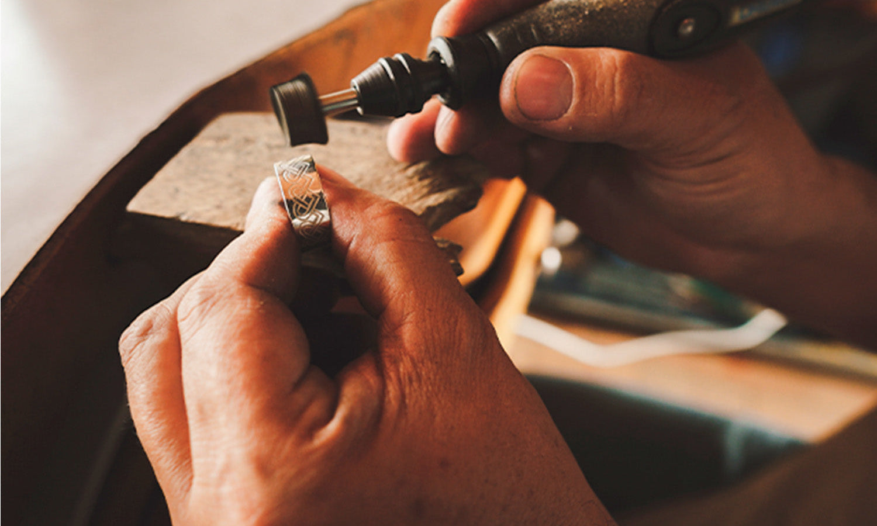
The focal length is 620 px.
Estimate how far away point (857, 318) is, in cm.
25.8
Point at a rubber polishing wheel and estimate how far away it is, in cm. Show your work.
Location: (300, 111)
Edge pixels: (289, 80), (311, 142)
Span in the image = sqrt((311 - 289)^2 + (142 - 80)^2) = 66 px
Real span: about 1.6 cm
Distance from the camera = focal length * real span / span in the image = 620 * 1.6 / 66 = 15.0 cm
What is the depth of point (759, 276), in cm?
25.5
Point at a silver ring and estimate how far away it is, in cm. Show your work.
Location: (305, 201)
Edge pixels: (291, 159), (318, 247)
Span in the image = sqrt((318 - 291)^2 + (247 - 159)^2) = 92 px
Real span: about 1.9 cm
Distance from the camera = focal length * real span / span in the image = 620 * 1.9 / 92 = 12.8 cm
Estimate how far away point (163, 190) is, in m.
0.161
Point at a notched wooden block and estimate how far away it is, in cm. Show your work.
Location: (257, 150)
Edge pixels: (157, 173), (486, 171)
Span in the image = sqrt((486 - 157)^2 + (173 - 171)^2) = 329 px
Real span: about 9.5 cm
Distance from the camera = focal length * real span / span in the image = 620 * 9.5 / 329 = 17.9 cm
